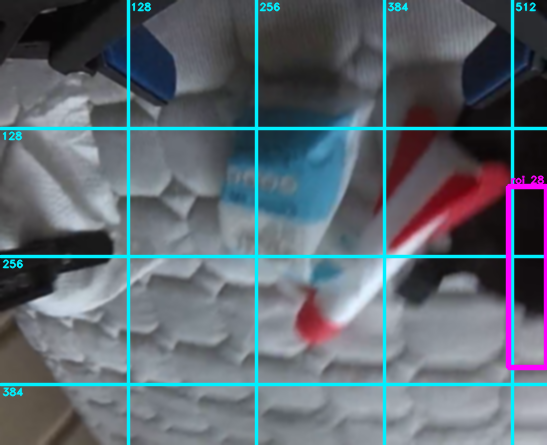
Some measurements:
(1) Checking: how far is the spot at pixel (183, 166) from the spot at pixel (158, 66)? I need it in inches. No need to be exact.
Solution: about 7 inches
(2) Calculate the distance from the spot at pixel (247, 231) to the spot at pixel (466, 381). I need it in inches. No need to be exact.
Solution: about 8 inches
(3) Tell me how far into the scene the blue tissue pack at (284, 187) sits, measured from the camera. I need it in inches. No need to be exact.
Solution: about 9 inches
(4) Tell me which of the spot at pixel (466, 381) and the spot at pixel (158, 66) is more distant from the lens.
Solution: the spot at pixel (466, 381)
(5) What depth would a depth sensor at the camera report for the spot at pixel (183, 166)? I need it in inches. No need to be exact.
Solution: about 12 inches
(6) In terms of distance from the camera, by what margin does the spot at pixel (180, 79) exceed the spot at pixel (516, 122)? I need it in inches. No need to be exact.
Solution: about 3 inches
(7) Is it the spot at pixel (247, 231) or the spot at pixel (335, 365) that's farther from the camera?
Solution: the spot at pixel (335, 365)
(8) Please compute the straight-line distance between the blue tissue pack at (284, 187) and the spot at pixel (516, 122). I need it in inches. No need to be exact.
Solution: about 5 inches
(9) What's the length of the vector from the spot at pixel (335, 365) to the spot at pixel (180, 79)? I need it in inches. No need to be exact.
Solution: about 9 inches
